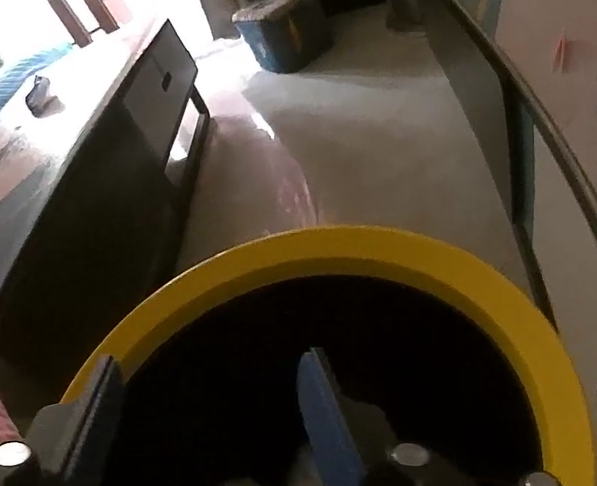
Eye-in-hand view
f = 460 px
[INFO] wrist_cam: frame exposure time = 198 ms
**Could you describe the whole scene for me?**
A gripper with two fingers hovers over a large round container with a yellow rim and a very dark inside. Beyond it is a stretch of smooth floor with shiny reflections, with a dark piece of furniture on the left and a wall on the right. Bright light comes in from the upper left, where a small object rests on the furniture's top.

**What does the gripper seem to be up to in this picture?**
Reaching over a yellow-rimmed container

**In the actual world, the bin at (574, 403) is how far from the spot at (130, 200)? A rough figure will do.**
Roughly 930 millimetres.

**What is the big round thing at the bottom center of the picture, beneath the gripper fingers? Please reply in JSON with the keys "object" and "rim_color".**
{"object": "round container with a dark interior", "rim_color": "yellow"}

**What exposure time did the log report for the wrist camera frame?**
The log reported an exposure time of 198 ms.

